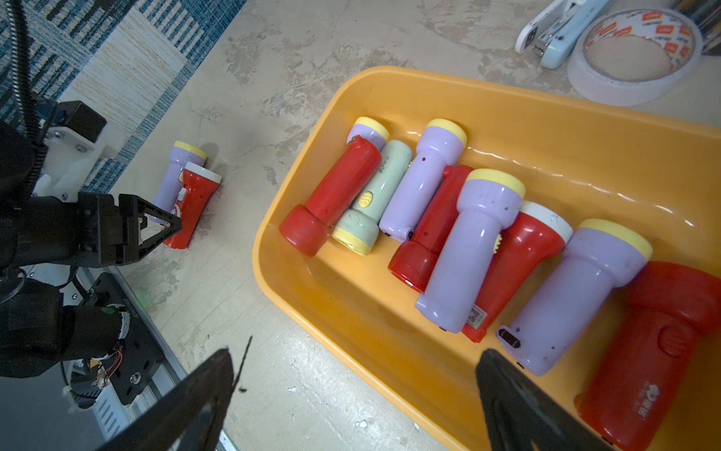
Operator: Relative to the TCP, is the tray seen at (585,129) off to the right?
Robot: yes
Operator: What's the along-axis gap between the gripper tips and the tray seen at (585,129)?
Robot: 15.5 centimetres
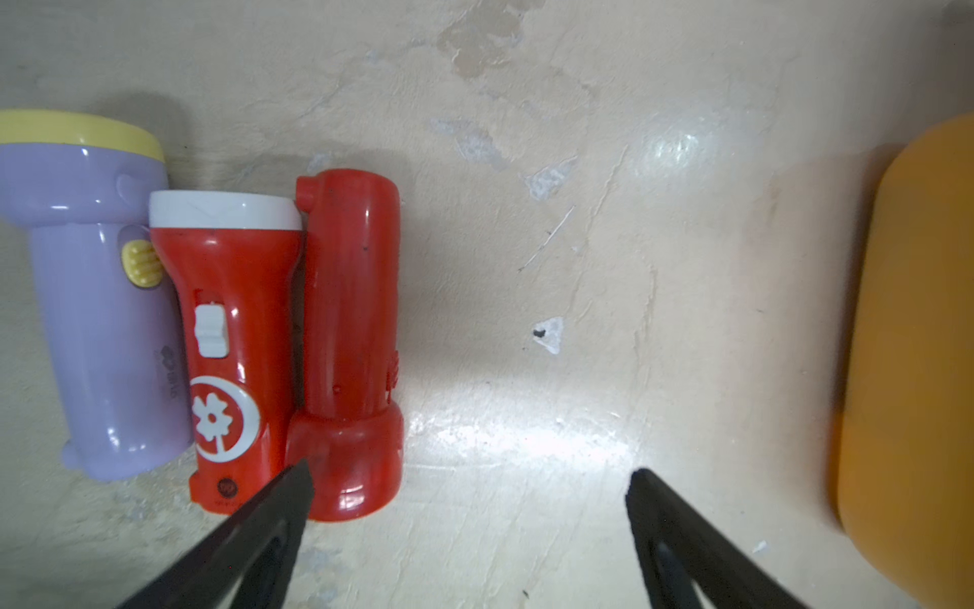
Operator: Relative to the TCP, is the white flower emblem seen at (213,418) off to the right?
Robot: no
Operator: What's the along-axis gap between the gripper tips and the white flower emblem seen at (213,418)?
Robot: 2.9 centimetres
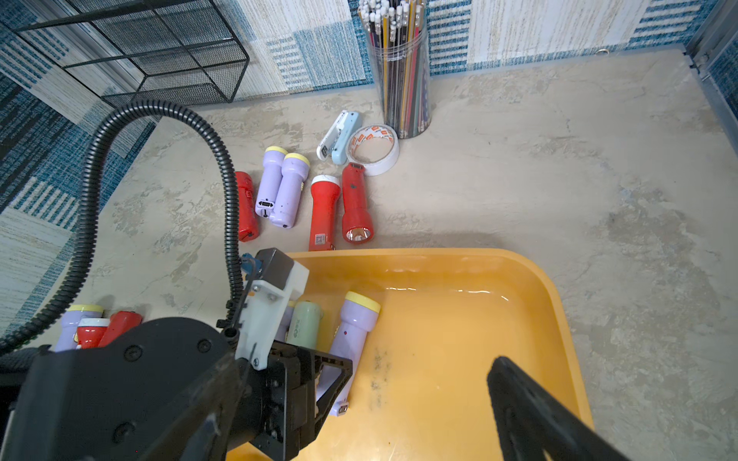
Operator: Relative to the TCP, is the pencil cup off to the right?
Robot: yes
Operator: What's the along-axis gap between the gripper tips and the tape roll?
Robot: 41.7 centimetres
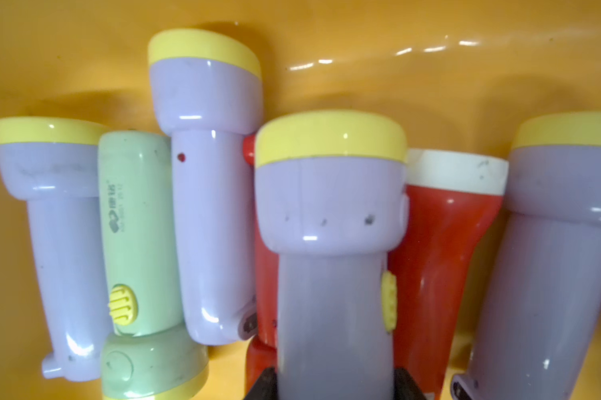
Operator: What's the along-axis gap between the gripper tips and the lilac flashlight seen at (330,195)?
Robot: 0.6 centimetres
